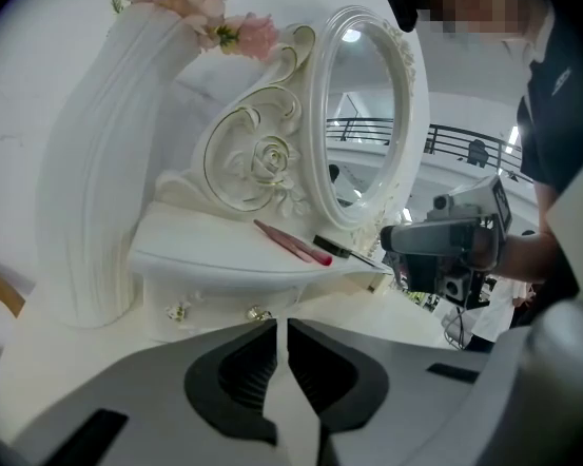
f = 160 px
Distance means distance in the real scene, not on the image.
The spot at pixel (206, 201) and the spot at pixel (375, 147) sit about 409.8cm from each other.
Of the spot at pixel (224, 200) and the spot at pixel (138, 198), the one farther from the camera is the spot at pixel (224, 200).
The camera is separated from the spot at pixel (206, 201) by 18.0cm.
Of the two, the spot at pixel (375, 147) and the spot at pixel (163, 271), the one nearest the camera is the spot at pixel (163, 271).
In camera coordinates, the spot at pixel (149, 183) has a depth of 13.8cm.
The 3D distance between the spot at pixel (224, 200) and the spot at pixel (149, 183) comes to 9.1cm.
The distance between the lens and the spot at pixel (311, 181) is 27.6cm.
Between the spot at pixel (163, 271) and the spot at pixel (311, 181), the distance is 25.7cm.
